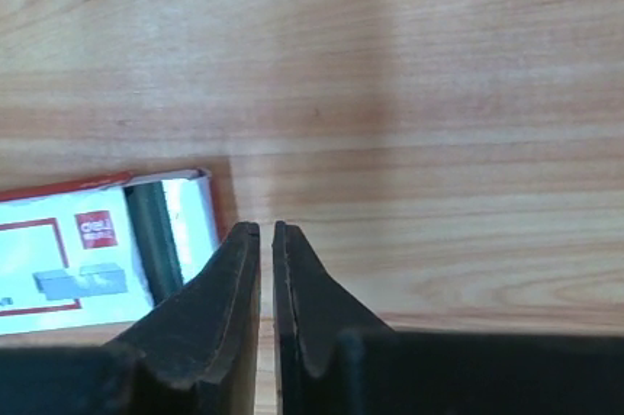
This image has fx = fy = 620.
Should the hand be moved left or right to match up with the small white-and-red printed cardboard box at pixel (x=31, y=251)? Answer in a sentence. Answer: With the gripper as reference, the small white-and-red printed cardboard box sits to the left.
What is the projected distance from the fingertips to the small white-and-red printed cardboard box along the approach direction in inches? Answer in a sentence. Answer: For the fingertips to be even with the small white-and-red printed cardboard box, the arm must advance 0.3 in.
